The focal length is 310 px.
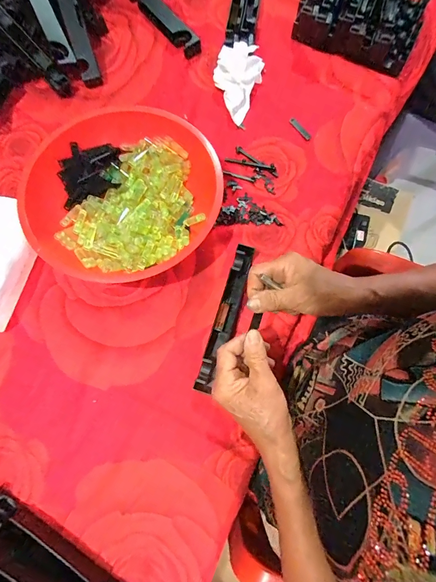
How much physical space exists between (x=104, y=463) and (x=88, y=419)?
5.4 centimetres

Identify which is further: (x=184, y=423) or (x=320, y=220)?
(x=320, y=220)

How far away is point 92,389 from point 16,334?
129mm

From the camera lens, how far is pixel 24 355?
39.9 centimetres

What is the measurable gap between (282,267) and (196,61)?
0.449 meters

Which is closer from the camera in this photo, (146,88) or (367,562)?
(367,562)

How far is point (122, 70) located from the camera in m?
0.547

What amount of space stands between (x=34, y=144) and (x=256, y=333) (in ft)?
1.562

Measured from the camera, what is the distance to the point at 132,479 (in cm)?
35.5

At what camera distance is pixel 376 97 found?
1.712 ft

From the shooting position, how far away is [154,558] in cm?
33.4

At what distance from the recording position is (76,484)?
35.2cm

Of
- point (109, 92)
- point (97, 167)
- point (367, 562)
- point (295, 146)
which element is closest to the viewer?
point (367, 562)

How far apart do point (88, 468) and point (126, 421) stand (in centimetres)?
6.4

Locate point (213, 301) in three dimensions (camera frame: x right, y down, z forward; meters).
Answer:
(-0.006, 0.014, 0.411)

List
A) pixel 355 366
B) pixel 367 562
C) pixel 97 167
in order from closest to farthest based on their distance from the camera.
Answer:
pixel 367 562
pixel 355 366
pixel 97 167

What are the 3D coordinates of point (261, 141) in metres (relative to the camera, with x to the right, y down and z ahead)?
(0.069, -0.239, 0.498)

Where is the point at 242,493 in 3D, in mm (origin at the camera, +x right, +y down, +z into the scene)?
(28, 230, 354)

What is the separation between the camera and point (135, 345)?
1.299 ft

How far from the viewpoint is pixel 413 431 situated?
20.7 centimetres

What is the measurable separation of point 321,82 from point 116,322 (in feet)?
1.682

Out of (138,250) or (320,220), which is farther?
(320,220)

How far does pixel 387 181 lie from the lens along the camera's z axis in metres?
1.048
